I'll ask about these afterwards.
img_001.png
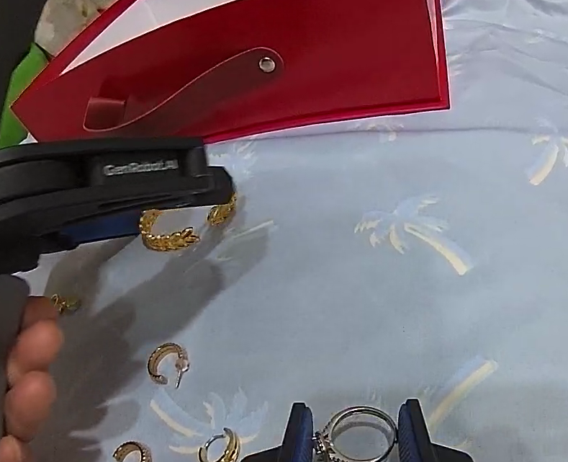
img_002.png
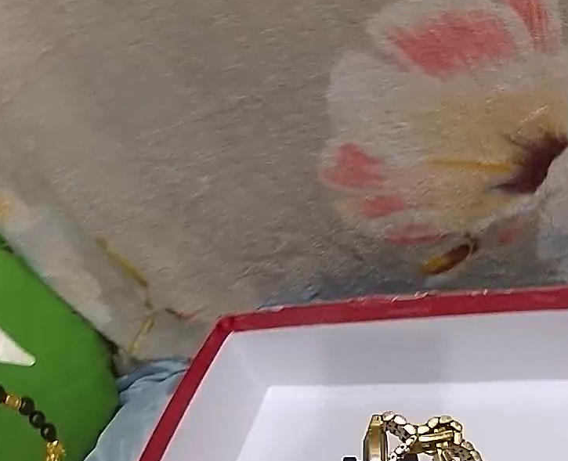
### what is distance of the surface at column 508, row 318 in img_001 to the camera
14.0 centimeters.

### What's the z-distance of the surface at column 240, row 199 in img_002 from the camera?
37.5 centimeters.

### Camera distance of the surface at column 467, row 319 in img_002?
30.7 centimeters.

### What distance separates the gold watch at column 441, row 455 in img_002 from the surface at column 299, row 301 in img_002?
32.9 centimeters.

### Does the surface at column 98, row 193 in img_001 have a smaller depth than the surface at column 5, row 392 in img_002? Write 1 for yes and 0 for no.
1

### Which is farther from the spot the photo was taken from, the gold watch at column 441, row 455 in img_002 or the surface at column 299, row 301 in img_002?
The surface at column 299, row 301 in img_002.

